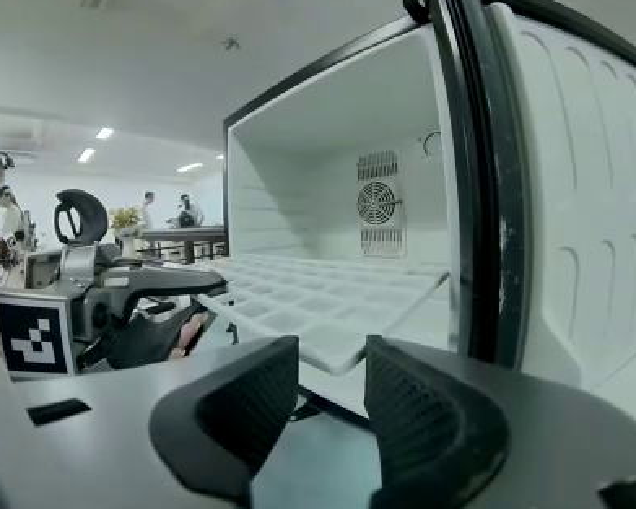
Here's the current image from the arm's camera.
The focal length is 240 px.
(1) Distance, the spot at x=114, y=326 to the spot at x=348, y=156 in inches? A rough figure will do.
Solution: 18
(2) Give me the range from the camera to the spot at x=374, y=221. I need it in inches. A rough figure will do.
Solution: 18
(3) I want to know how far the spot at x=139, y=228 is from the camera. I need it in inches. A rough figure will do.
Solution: 49
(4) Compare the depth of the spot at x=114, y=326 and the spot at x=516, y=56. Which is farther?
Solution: spot at x=114, y=326
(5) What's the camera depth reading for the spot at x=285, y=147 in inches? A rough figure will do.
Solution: 18
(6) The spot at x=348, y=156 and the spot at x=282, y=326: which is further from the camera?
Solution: spot at x=348, y=156
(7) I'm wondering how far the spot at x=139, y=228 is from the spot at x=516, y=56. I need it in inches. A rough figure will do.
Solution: 64
